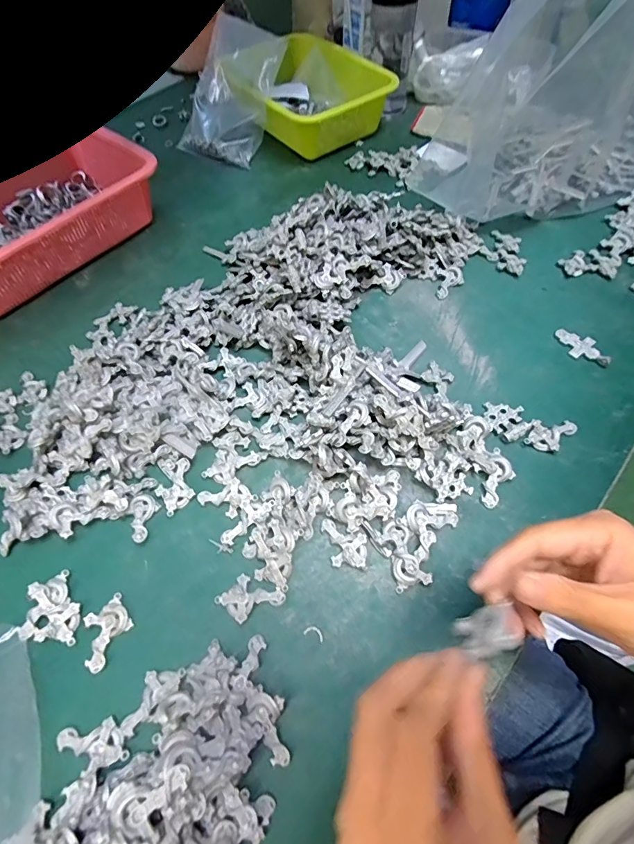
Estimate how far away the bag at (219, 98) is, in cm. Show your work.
Edges: (255, 26), (214, 159)
Physical size ≈ 21.3 cm
Size in pixels = sqrt((255 - 214)^2 + (159 - 26)^2) = 139 px
Focal length ≈ 420 px
Depth = focal length * physical size / size in pixels = 420 * 21.3 / 139 = 64.4 cm
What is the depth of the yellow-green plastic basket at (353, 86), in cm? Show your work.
Edges: (276, 77), (378, 126)
Physical size ≈ 18.2 cm
Size in pixels = sqrt((378 - 276)^2 + (126 - 77)^2) = 113 px
Depth = focal length * physical size / size in pixels = 420 * 18.2 / 113 = 67.6 cm
